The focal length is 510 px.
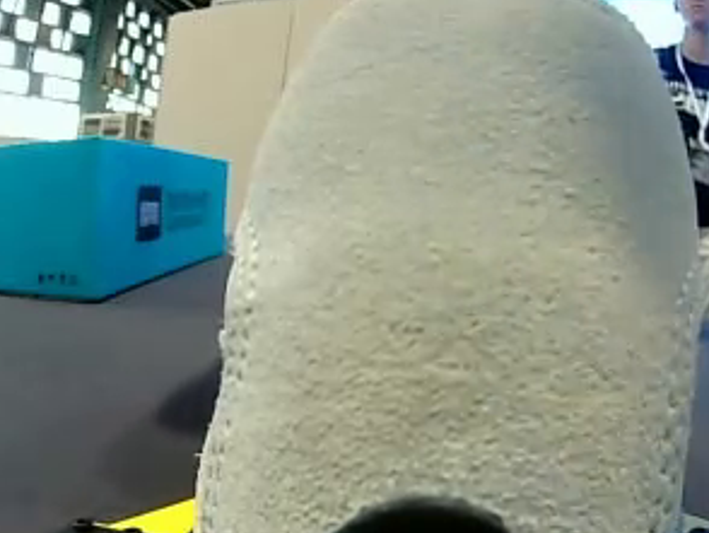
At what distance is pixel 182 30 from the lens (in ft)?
8.36

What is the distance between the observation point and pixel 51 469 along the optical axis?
0.508 ft

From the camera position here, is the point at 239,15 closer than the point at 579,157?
No

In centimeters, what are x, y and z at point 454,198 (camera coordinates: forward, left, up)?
(6.9, -1.4, 0.9)

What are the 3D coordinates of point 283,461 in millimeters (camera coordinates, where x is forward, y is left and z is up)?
(65, 10, -26)

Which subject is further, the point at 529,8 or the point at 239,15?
the point at 239,15

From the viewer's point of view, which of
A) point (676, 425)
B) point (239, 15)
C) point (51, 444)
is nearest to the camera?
point (676, 425)

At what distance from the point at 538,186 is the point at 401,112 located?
0.91 inches

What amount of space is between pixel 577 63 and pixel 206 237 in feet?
2.10

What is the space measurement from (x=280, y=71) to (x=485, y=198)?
258.3cm

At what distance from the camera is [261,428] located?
69 millimetres

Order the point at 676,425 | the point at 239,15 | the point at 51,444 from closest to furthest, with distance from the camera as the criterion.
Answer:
the point at 676,425 < the point at 51,444 < the point at 239,15

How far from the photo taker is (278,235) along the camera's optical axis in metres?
0.08

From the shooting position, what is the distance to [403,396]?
6.2 centimetres

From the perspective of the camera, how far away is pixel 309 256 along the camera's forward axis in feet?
0.24

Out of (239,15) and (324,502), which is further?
(239,15)

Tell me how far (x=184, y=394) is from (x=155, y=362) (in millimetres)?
50

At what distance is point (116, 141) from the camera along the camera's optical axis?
0.41m

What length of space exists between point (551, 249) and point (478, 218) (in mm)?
11

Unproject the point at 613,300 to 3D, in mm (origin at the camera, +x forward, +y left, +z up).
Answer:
(63, -35, -4)

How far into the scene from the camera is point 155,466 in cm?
16.9

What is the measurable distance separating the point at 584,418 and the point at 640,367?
0.039 feet

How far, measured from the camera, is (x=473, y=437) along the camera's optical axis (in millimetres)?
59
